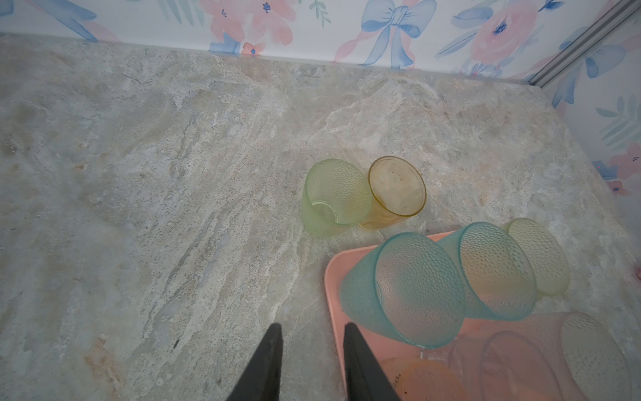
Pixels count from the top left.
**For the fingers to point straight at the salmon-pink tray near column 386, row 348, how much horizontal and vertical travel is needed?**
right: 3.3 inches, down: 6.6 inches

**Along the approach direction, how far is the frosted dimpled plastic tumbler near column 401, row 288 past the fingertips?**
2.5 inches

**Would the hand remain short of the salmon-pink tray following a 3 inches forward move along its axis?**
yes

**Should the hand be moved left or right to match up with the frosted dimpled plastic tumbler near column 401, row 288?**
right

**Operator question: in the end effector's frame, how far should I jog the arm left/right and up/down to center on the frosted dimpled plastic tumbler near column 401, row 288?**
right: 2.6 inches, down: 1.7 inches

